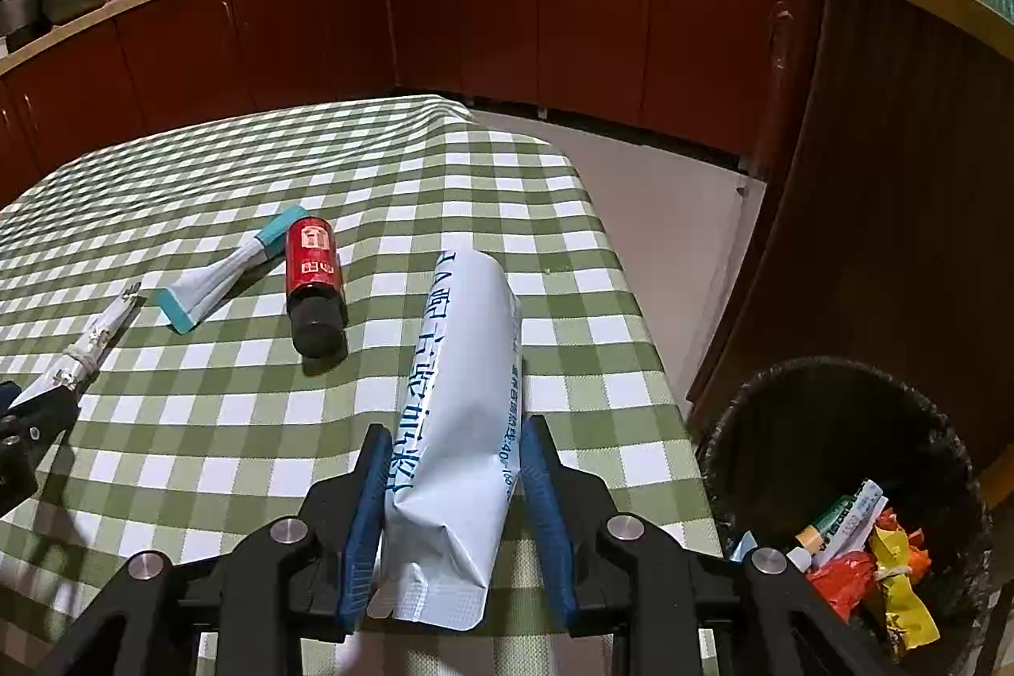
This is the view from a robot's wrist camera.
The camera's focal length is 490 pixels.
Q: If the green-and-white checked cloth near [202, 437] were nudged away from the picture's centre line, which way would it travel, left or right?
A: left
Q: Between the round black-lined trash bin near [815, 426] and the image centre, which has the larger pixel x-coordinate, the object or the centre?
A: the object
